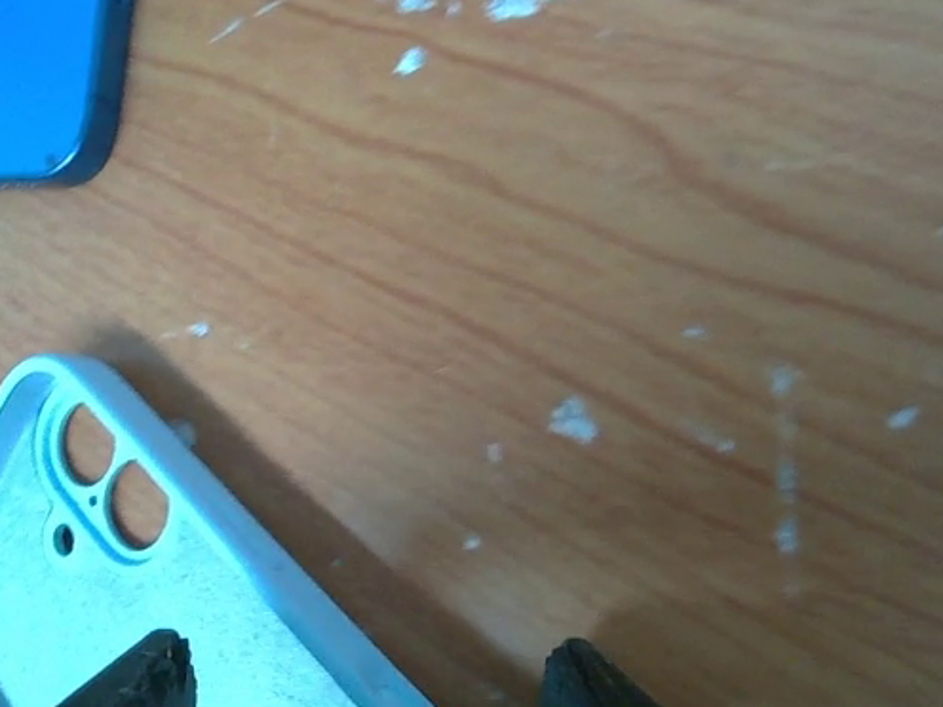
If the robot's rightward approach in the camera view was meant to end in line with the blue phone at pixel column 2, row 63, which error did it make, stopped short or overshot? Overshot
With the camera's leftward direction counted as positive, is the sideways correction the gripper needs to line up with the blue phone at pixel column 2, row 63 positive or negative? Positive
